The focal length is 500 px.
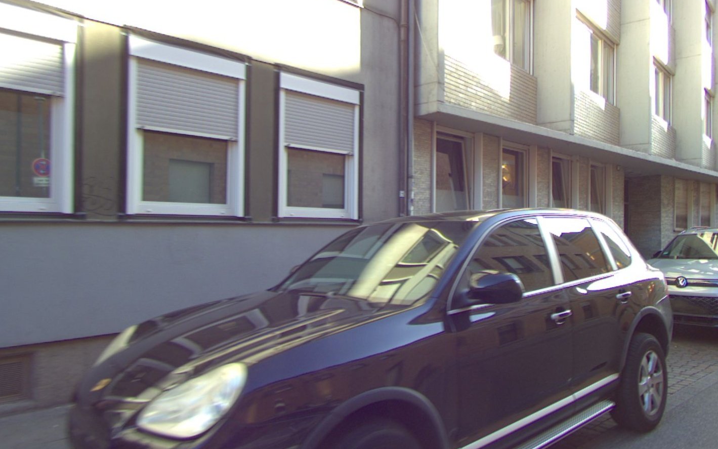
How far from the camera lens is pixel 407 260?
4.52 meters

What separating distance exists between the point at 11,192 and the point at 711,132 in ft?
62.3

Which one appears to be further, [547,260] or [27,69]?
[27,69]

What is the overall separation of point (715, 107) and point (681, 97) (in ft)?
11.7

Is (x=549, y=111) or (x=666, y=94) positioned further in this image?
(x=666, y=94)

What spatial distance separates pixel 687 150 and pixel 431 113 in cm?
1064

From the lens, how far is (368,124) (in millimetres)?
6497

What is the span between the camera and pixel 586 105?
9981mm

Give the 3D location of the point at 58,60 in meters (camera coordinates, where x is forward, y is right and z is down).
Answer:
(4.29, -2.55, -1.34)

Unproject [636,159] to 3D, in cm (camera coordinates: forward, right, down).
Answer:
(1170, 654, -146)

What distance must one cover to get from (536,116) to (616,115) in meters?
3.33

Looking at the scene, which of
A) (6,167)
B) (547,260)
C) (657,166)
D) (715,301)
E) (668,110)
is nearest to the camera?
(547,260)

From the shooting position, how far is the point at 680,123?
45.8 ft

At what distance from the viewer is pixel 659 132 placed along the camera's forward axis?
1239 cm

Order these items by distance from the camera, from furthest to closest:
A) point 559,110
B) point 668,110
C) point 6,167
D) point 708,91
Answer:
point 708,91 > point 668,110 > point 559,110 > point 6,167

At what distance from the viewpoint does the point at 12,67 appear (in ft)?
13.4

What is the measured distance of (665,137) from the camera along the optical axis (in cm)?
1275

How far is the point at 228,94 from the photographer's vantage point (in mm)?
5287

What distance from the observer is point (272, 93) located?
5603 mm

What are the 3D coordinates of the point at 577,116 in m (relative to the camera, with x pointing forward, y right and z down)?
(9.63, 4.24, -2.00)

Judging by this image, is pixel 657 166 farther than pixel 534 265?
Yes

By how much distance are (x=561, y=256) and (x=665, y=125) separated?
38.4ft

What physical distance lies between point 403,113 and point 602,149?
5.57m
